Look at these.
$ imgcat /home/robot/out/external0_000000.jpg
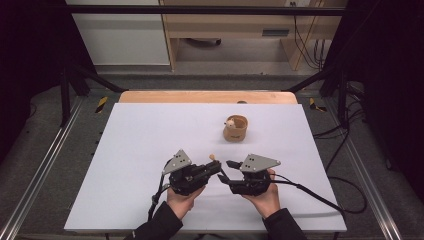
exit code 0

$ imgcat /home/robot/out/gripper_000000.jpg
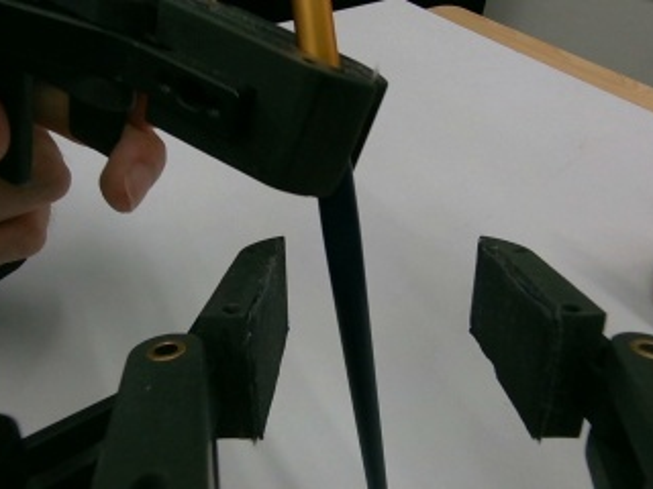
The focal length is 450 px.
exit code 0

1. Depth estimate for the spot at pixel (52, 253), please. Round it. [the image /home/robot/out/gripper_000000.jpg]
26 centimetres.
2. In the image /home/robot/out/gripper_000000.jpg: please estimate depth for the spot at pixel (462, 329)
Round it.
22 centimetres.
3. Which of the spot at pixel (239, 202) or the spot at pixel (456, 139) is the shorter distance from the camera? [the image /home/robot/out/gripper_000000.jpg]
The spot at pixel (239, 202).
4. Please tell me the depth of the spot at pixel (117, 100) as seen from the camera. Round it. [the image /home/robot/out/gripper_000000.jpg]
9 centimetres.
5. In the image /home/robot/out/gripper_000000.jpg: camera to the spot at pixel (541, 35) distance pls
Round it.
142 centimetres.
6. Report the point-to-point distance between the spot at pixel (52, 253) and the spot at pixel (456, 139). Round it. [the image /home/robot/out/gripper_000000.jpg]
29 centimetres.
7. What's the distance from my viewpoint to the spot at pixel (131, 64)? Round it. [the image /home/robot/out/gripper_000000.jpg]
8 centimetres.
